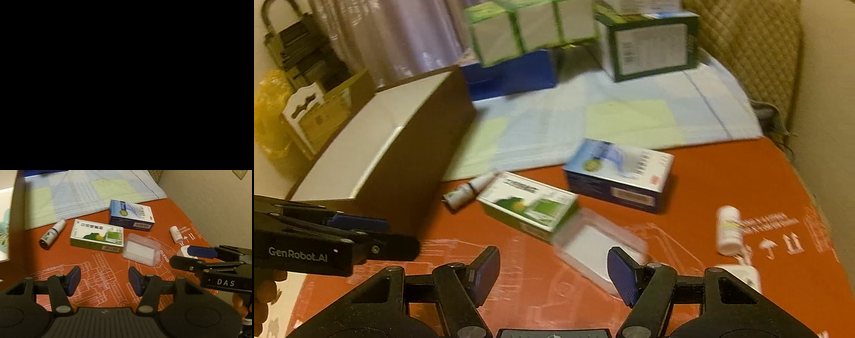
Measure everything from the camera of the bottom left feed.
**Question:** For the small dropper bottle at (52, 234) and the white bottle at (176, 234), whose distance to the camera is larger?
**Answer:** white bottle

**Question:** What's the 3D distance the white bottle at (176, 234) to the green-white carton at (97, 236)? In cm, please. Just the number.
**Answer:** 23.3

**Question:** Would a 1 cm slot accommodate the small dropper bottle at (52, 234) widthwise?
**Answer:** no

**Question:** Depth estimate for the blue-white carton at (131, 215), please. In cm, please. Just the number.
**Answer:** 35.4

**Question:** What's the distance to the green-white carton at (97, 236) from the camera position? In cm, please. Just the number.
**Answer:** 30.6

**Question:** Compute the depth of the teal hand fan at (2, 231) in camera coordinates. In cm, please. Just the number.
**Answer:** 23.2

